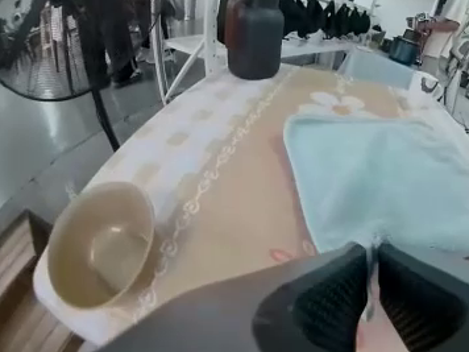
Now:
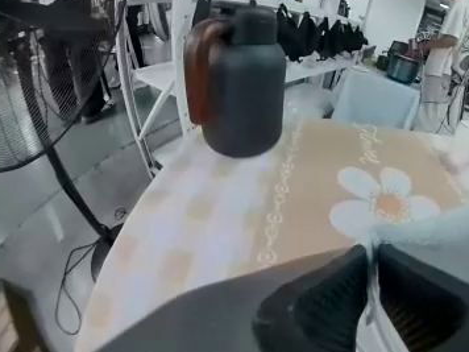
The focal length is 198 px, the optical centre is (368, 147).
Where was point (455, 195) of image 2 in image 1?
[398, 118]
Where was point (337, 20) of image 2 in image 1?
[344, 4]
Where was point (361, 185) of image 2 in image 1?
[326, 100]
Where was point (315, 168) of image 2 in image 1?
[297, 89]
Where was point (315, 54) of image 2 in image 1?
[321, 32]
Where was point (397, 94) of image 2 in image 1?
[396, 73]
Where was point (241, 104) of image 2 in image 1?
[254, 43]
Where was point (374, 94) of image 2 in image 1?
[376, 72]
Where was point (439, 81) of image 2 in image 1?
[436, 62]
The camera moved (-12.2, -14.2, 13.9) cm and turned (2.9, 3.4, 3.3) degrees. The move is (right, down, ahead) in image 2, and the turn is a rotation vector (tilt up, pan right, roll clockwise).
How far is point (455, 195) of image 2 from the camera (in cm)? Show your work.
Same point in image 1: (398, 118)
Lens distortion: too large to triangulate
Estimated depth ≈ 35.4 cm
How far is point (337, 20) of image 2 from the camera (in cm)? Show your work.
Same point in image 1: (344, 4)
Lens distortion: too large to triangulate
Estimated depth ≈ 131.7 cm
